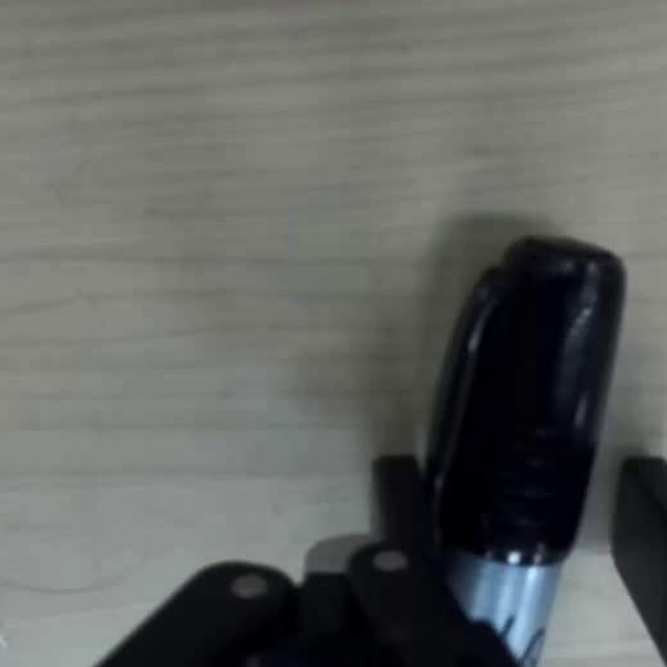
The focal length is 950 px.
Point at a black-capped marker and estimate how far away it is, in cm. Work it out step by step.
Position in the image: (537, 394)
Edge pixels: (430, 432), (594, 463)
Apparent span = √((594 - 430)² + (463 - 432)²) = 167 px
Actual span ≈ 2.6 cm
Depth = focal length · actual span / apparent span = 950 · 2.6 / 167 = 14.8 cm
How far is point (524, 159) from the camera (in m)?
0.150
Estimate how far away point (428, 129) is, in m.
0.148
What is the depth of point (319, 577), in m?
0.132
